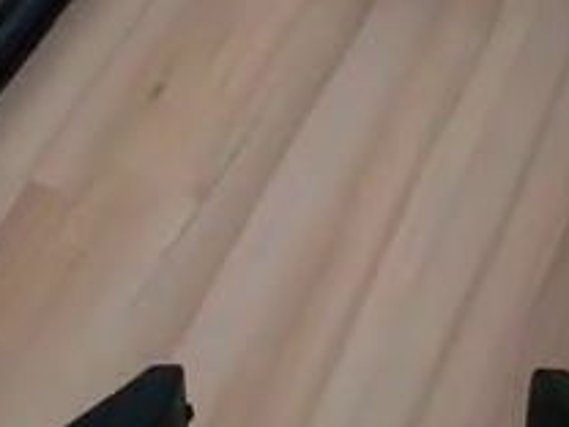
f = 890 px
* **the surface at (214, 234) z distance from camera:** 0.37 metres
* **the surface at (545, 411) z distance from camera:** 0.10 metres
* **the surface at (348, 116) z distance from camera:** 0.40 metres
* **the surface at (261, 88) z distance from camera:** 0.41 metres
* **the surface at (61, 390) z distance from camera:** 0.34 metres
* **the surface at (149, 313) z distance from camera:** 0.35 metres
